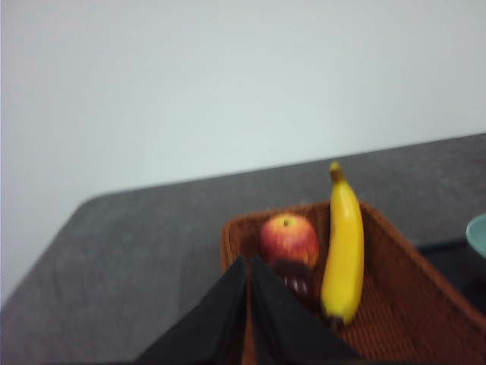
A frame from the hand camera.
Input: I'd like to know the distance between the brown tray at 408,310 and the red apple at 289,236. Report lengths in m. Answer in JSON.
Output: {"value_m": 0.133}
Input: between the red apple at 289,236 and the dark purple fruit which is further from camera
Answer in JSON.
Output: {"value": "red apple"}
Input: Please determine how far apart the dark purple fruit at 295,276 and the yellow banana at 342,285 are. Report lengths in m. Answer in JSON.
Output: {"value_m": 0.047}
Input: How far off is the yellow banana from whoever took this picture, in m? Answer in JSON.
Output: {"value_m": 0.336}
